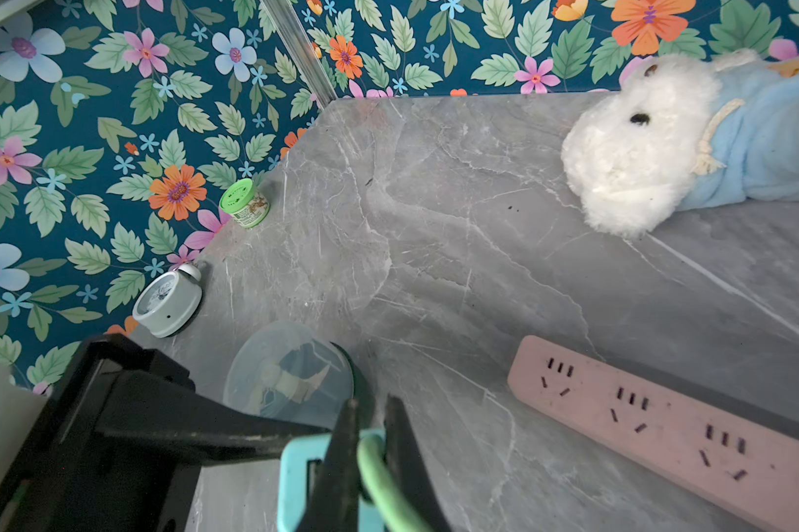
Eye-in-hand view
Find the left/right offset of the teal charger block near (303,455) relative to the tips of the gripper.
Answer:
About 1.8 cm left.
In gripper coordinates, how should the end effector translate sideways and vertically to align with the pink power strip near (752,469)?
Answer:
Go 20.3 cm right and 9.5 cm down.
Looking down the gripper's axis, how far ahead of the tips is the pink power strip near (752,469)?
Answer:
Approximately 4.1 cm.
